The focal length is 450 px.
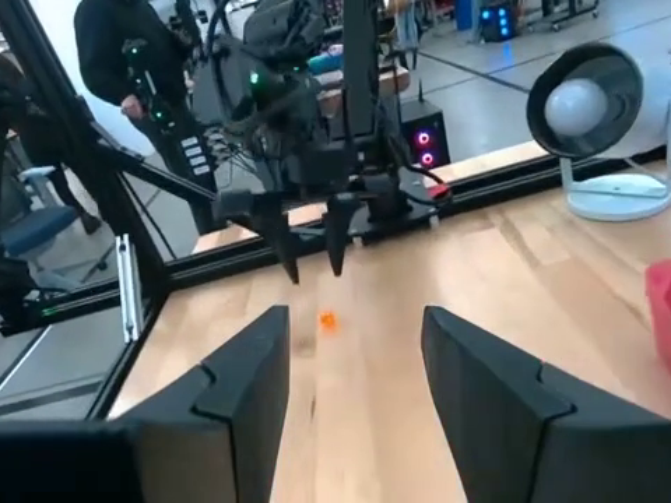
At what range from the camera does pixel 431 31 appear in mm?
5768

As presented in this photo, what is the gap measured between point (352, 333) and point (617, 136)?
0.320m

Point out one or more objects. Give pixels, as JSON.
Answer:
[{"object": "person", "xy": [133, 57]}]

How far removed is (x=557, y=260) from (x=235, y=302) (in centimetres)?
38.4

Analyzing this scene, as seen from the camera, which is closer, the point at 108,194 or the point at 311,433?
the point at 311,433

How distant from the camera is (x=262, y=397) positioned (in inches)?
2.91

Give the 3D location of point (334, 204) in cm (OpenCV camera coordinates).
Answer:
(-0.1, -4.8, 46.4)

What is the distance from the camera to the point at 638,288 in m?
0.412

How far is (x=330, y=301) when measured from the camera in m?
0.534

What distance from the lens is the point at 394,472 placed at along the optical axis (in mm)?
324

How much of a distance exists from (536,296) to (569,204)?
0.573 feet

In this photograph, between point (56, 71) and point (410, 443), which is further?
point (56, 71)

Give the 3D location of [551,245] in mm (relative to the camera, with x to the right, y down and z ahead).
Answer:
(236, -7, 504)

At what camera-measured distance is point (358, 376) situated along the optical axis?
1.365 feet

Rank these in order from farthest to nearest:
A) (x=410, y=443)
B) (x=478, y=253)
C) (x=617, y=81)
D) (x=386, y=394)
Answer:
(x=478, y=253)
(x=617, y=81)
(x=386, y=394)
(x=410, y=443)

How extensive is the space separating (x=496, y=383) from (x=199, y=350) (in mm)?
495

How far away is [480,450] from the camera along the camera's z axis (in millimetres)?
80

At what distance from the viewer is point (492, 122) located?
3.128 metres
